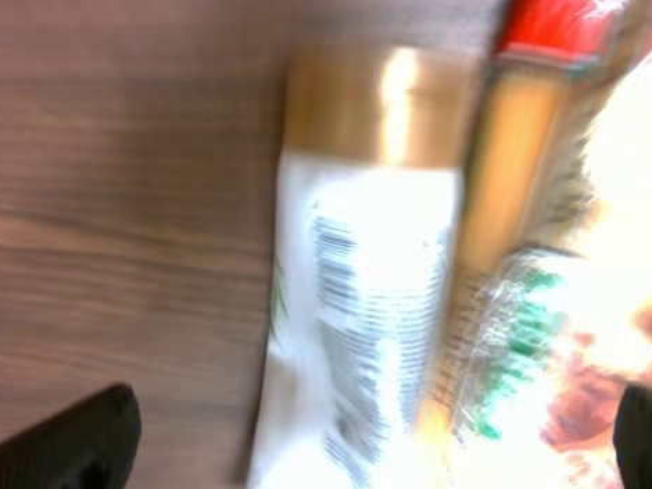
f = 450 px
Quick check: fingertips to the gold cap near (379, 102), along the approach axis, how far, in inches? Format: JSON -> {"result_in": 1.4}
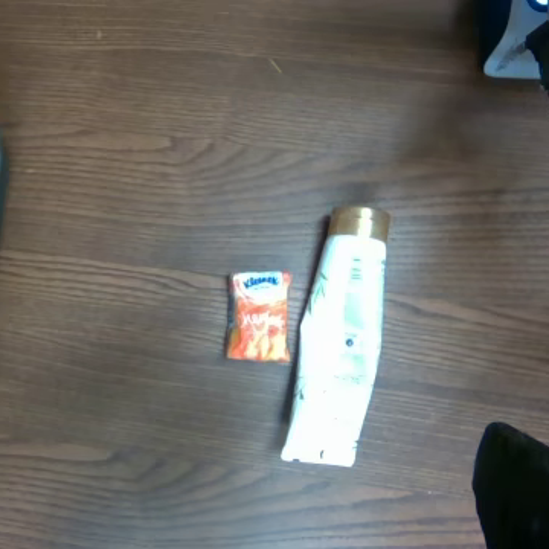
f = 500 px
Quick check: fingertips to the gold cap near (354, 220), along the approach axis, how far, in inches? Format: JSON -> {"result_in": 12.6}
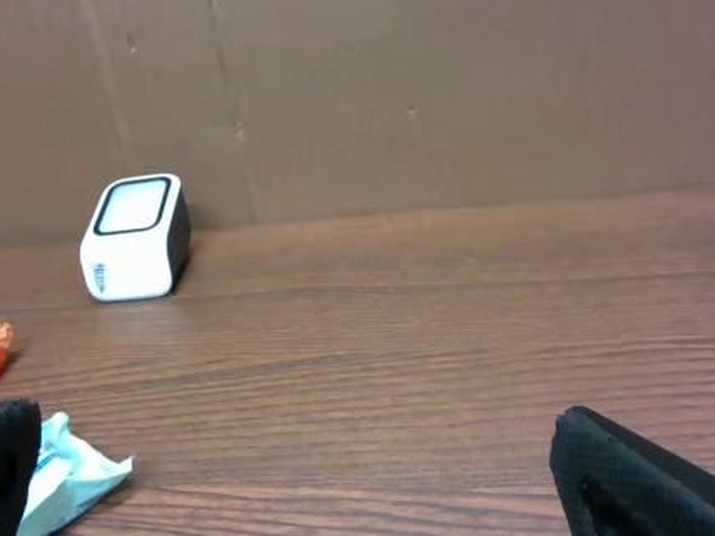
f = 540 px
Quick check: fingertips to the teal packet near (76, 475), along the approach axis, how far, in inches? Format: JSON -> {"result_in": 5.7}
